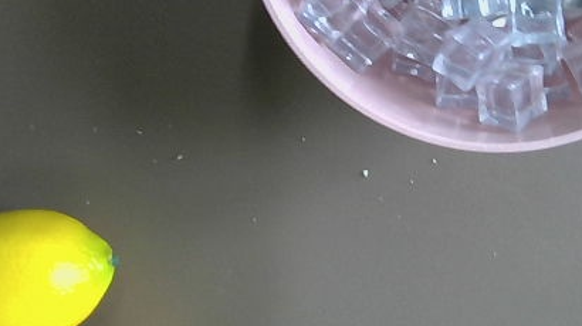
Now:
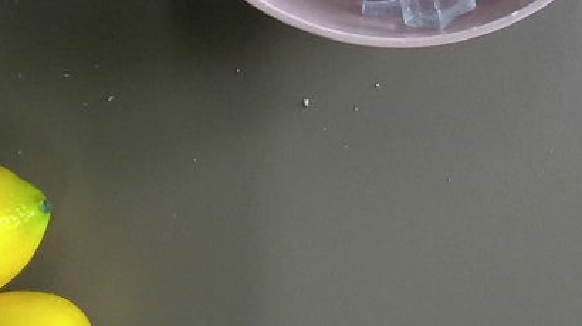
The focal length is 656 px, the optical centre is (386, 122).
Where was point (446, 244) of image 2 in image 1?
[487, 316]
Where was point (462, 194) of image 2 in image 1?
[505, 270]
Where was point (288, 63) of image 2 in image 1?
[351, 134]
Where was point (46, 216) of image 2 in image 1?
[112, 269]
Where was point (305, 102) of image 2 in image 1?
[364, 173]
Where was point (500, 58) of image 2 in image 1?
hidden
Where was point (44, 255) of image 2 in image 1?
[102, 302]
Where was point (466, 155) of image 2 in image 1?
[512, 233]
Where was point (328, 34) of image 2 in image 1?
[415, 134]
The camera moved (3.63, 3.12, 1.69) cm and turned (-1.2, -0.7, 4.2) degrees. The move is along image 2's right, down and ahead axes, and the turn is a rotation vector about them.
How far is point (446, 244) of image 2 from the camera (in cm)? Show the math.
Same point in image 1: (487, 316)
Lens distortion: small
Corrected for the turn = (487, 316) rotated by (1.2, 0.7, -4.2) degrees = (508, 293)
Shift in x = 508 - 446 = 62 px
Pixels from centre = 508 - 386 = 122 px
Depth = (focal length * move right - pixels from centre * move ahead) / shift = (656 * 3.63 - 122 * 1.69) / 62 = (2381.28 - 206.18) / 62 = 2175.1 / 62 = 35.1 cm
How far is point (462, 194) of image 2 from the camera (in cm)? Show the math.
Same point in image 1: (505, 270)
Lens distortion: small
Corrected for the turn = (505, 270) rotated by (1.2, 0.7, -4.2) degrees = (523, 247)
Shift in x = 523 - 462 = 61 px
Pixels from centre = 523 - 386 = 137 px
Depth = (focal length * move right - pixels from centre * move ahead) / shift = (656 * 3.63 - 137 * 1.69) / 61 = (2381.28 - 231.53) / 61 = 2149.75 / 61 = 35.2 cm
